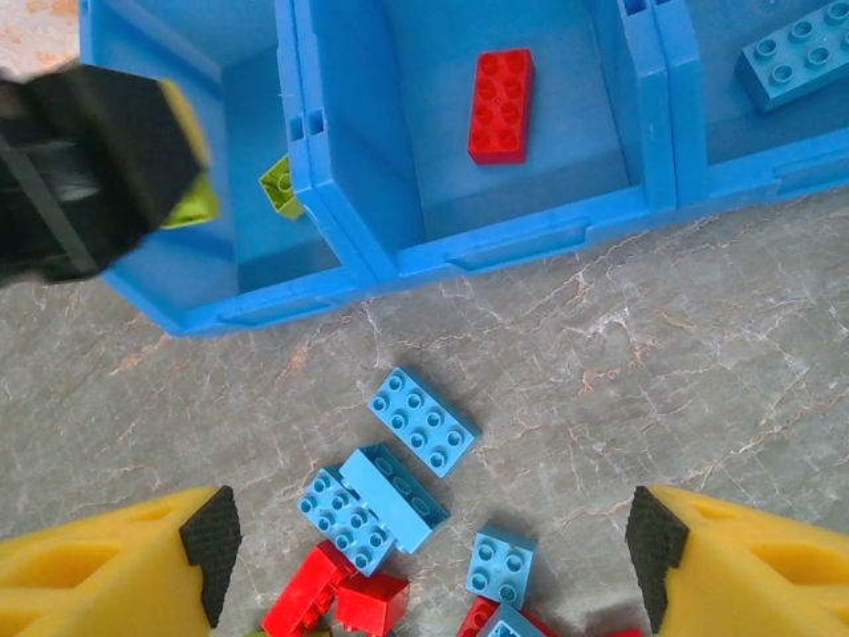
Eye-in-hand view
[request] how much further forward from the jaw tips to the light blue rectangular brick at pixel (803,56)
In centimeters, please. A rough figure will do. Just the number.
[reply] 21
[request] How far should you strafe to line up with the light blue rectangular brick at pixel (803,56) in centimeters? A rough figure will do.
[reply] 18 to the right
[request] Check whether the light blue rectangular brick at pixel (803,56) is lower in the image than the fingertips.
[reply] no
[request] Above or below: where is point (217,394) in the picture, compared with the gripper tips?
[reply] above
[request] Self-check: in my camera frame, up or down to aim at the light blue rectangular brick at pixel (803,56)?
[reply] up
